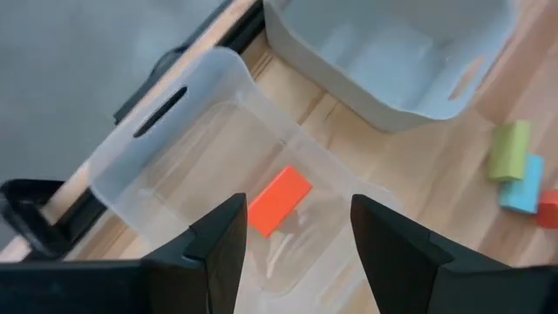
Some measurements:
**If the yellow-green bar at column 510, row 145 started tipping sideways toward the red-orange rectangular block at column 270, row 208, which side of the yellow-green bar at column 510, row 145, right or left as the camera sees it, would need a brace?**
left

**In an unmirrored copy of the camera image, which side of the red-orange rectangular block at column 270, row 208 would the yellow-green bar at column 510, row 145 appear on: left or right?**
right

